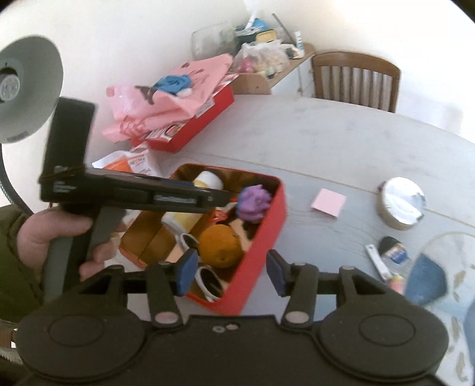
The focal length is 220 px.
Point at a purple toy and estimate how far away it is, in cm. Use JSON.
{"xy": [254, 199], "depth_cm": 28.3}
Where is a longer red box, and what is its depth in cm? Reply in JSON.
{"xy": [145, 243], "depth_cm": 33.3}
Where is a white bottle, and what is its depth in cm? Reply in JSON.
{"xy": [177, 223], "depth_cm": 30.3}
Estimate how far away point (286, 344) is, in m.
0.046
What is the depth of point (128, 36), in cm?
46.8
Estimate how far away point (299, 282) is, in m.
0.078
